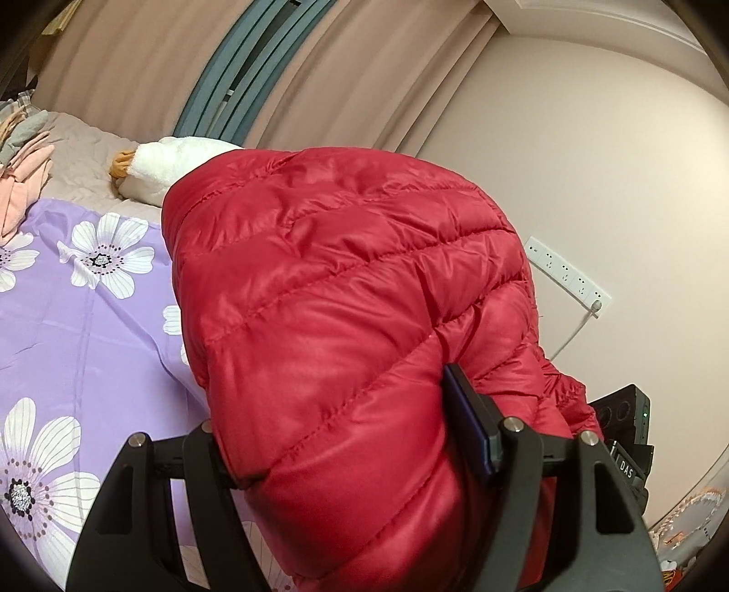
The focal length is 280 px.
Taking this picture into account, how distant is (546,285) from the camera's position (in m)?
0.899

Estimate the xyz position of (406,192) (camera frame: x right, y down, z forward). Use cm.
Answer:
(1.8, -4.7, 11.9)

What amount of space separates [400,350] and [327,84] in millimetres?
1299

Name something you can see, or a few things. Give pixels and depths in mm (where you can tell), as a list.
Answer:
- white plush toy (173, 169): 421 mm
- cable (580, 329)
- red quilted puffer jacket (346, 283): 87 mm
- purple flowered sheet (69, 319)

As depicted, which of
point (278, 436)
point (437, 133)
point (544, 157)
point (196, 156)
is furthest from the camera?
point (437, 133)

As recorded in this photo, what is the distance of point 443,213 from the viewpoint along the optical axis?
112 mm

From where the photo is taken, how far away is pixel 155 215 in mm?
427

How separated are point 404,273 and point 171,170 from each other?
56.8 centimetres

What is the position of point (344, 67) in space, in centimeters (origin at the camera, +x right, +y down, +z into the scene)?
(-9.2, -101.8, 92.6)

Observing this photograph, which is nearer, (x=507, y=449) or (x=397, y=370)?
(x=507, y=449)

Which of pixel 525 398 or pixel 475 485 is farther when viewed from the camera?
pixel 525 398

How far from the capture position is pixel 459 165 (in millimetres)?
1310

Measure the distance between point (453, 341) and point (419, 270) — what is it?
30mm

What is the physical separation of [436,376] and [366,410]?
0.031m

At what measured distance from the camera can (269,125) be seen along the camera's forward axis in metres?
0.979

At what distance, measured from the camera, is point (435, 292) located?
0.099 metres

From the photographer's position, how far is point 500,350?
11.0 cm

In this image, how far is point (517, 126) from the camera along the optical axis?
1066 mm
